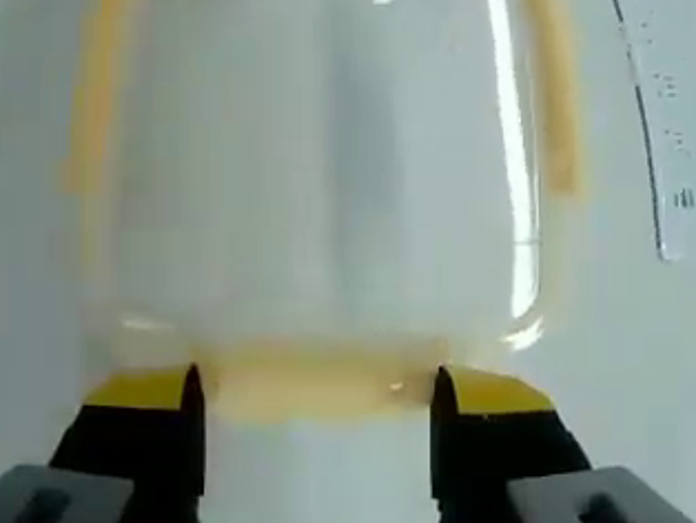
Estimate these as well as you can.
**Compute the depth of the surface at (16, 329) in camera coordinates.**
19 cm

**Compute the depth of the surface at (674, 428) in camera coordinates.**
27 cm

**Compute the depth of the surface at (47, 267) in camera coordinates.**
20 cm

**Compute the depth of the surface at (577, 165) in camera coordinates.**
25 cm

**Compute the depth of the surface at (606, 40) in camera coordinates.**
26 cm

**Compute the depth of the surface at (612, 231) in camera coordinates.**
26 cm

